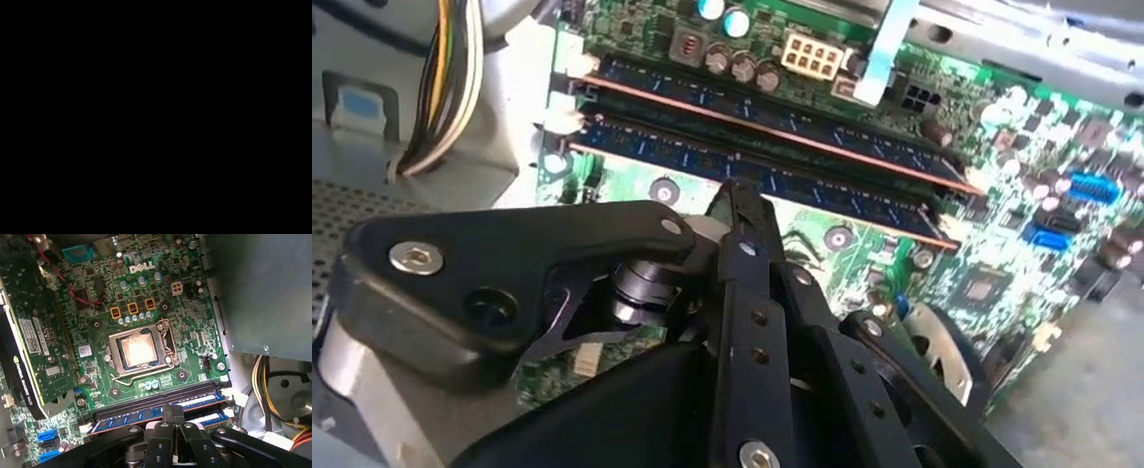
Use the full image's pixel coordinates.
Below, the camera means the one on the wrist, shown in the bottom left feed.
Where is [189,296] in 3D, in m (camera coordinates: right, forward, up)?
(0.035, 0.204, 0.060)

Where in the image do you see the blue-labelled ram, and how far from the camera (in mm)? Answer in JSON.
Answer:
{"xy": [130, 419], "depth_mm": 189}

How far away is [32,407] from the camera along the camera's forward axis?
14.0 cm

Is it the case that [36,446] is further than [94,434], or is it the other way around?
[36,446]

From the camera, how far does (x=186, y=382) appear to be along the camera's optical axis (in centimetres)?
21.0

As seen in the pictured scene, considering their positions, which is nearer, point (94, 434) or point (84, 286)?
point (94, 434)

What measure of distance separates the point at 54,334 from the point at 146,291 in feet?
0.325

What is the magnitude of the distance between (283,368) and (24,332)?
0.256 metres

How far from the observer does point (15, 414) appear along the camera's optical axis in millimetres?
210

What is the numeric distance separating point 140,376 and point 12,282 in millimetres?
135

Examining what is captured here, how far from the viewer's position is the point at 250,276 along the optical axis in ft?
0.456

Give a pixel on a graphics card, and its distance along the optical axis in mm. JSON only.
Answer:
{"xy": [34, 331], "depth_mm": 148}

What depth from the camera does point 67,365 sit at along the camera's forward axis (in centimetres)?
18.2

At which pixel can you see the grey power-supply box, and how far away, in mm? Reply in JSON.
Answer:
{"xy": [263, 292], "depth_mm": 128}

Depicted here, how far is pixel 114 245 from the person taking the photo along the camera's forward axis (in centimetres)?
19.9

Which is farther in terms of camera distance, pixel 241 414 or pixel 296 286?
pixel 241 414

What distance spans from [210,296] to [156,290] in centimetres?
5.7

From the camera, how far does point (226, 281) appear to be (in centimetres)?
18.0

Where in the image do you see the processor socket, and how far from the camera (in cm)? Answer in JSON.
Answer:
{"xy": [139, 351], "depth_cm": 20.2}

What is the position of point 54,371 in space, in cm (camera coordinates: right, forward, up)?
(-8.5, 16.0, -1.6)

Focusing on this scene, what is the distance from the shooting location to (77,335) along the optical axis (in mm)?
205
